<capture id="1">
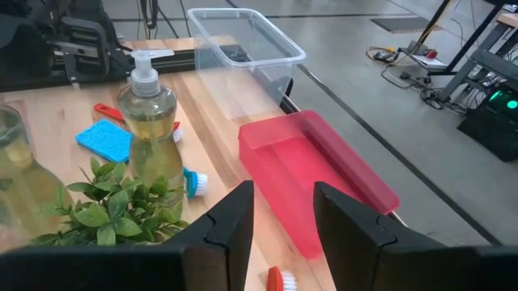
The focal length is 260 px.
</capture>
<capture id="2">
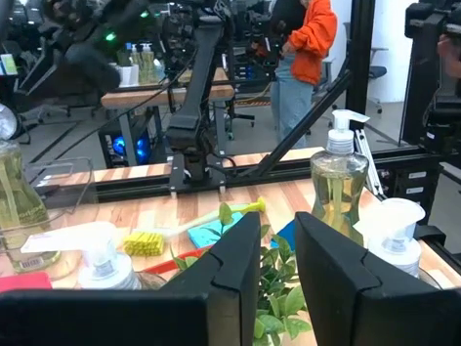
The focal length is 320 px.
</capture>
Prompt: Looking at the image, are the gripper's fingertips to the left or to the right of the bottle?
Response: left

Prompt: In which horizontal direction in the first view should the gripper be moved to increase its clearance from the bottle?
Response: right

